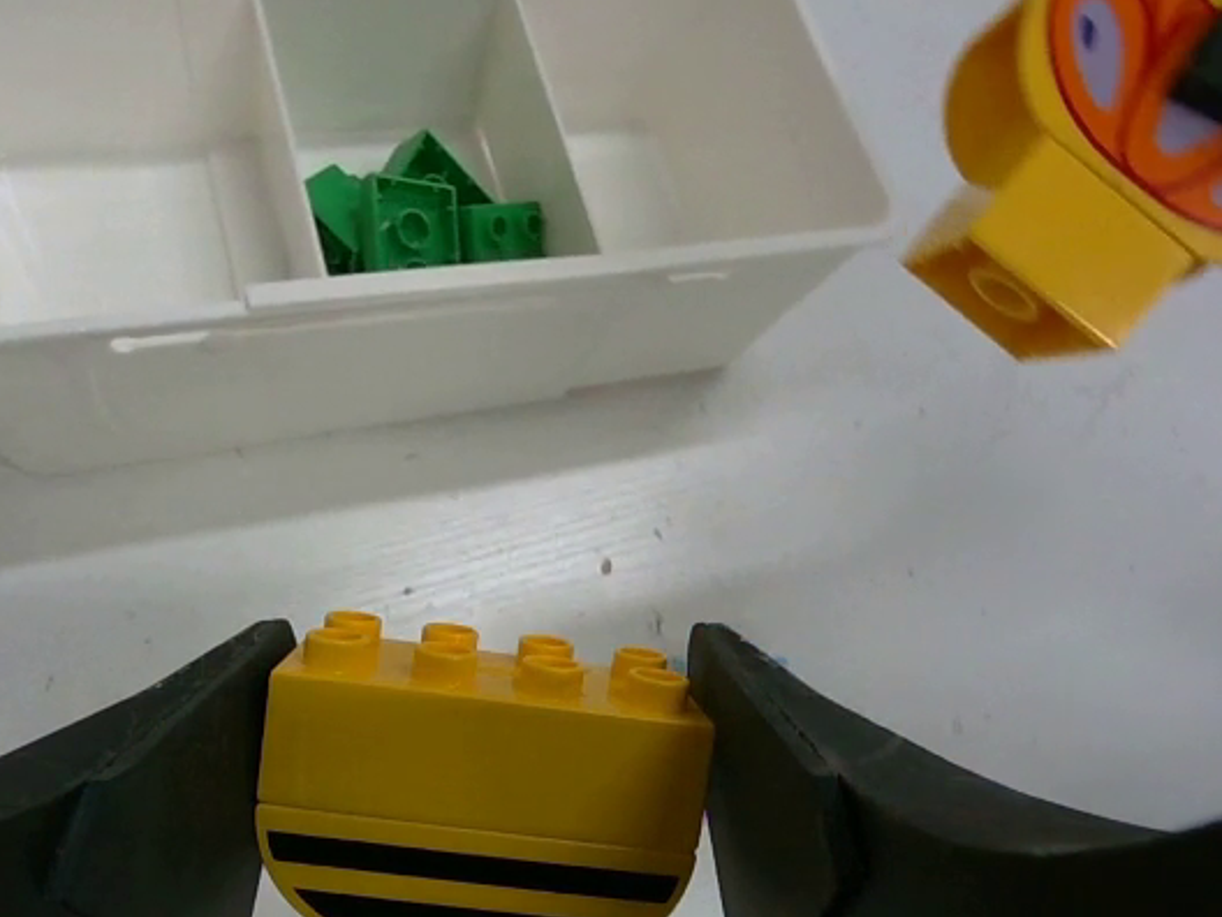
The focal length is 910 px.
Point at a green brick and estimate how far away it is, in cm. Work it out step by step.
Position in the image: (422, 160)
Endpoints: (395, 148), (477, 181)
Apparent size = √((477 - 395)² + (181 - 148)²) = 88 px
Real size ≈ 3.0 cm
Distance = focal length × real size / apparent size = 910 × 3.0 / 88 = 31.0 cm
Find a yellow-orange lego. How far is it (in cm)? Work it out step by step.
Position in the image: (468, 800)
Endpoints: (263, 766), (700, 815)
Apparent size = √((700 - 263)² + (815 - 766)²) = 440 px
Real size ≈ 6.0 cm
Distance = focal length × real size / apparent size = 910 × 6.0 / 440 = 12.4 cm
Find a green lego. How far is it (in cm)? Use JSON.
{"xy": [410, 225], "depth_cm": 29.7}
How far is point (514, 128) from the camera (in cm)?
32.4
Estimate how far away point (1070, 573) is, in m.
0.367
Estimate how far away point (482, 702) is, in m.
0.123
